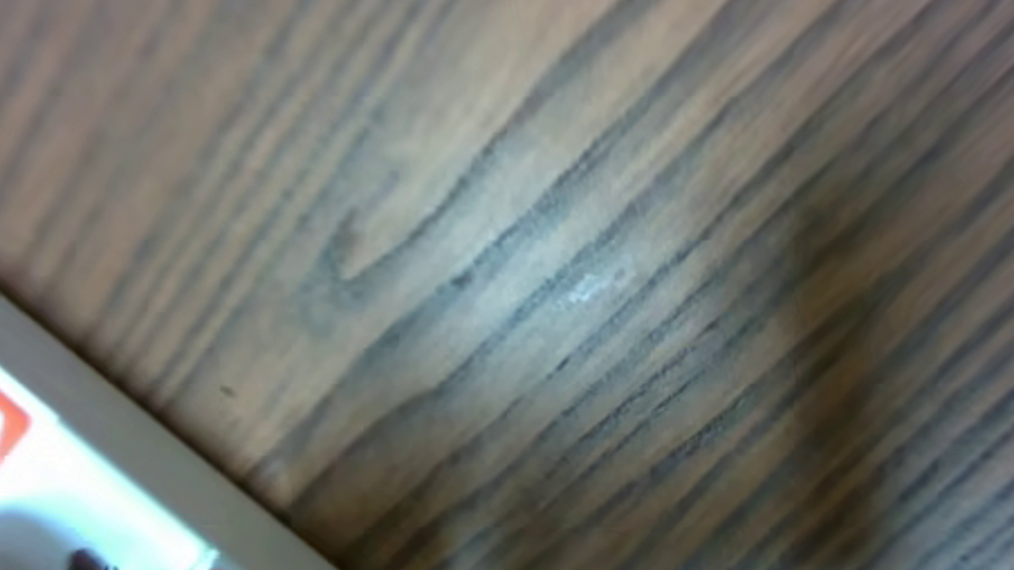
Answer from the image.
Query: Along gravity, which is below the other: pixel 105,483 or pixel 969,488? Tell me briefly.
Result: Of pixel 105,483 and pixel 969,488, pixel 969,488 is lower.
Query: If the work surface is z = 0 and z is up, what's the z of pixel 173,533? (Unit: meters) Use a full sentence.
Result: Measured up from the work surface, pixel 173,533 is at 0.020 metres.
